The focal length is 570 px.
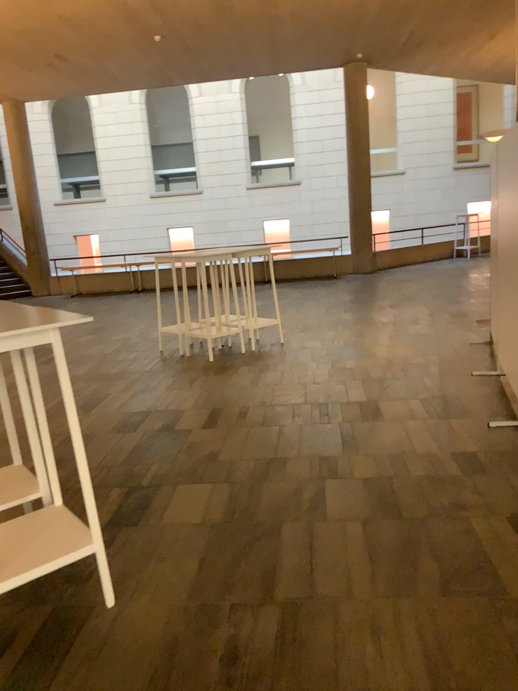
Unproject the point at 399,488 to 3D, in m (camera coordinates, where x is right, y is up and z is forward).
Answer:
(0.76, -0.81, 3.09)

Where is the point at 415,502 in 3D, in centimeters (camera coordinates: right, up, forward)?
(81, -84, 293)

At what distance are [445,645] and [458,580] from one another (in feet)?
1.26

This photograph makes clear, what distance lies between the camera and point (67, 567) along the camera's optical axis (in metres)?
2.63

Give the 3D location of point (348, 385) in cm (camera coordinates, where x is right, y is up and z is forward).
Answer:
(78, -42, 496)

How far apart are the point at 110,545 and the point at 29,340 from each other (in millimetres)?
1218

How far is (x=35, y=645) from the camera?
7.00 feet

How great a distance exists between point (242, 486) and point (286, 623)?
1.18 metres

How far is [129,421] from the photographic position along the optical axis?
4.51 meters

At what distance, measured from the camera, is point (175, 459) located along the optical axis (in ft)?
12.2

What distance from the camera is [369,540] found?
103 inches

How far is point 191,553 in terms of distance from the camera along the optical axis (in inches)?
104

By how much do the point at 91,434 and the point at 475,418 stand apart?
277cm

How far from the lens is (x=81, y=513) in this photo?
274 centimetres

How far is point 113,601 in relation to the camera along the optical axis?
2322mm

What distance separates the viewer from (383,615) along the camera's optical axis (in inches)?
83.6

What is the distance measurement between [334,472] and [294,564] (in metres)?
0.94

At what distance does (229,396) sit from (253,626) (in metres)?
2.88
